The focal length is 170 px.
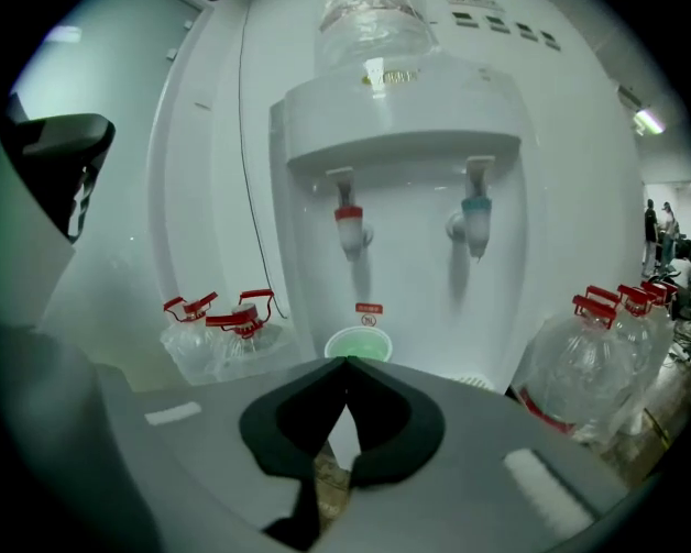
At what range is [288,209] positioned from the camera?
0.18 meters

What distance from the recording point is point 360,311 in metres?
0.22

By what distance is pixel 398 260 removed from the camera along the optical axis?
7.29 inches

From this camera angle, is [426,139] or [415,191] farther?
[415,191]

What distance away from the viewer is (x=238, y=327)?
36.9 centimetres

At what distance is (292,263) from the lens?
0.20m

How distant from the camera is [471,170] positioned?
0.349 ft

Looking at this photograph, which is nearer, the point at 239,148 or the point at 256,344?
the point at 256,344

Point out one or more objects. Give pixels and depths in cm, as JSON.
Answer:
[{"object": "blue tap", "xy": [474, 214], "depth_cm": 11.2}, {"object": "cup", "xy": [360, 344], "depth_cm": 20.5}, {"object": "red tap", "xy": [349, 219], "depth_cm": 13.7}]

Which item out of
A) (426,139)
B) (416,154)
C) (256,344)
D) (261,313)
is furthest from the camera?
(261,313)

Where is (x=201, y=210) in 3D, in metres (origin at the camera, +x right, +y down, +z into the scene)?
(-0.644, -0.292, 0.579)

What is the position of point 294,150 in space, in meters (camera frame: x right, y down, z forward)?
(-0.059, -0.145, 0.158)

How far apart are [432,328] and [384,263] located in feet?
0.34

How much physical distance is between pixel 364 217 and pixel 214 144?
0.90 metres

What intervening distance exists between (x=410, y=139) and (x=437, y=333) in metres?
0.22

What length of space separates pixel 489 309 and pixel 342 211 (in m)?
0.20

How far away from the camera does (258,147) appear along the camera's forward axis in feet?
1.50

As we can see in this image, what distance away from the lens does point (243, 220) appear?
0.56m
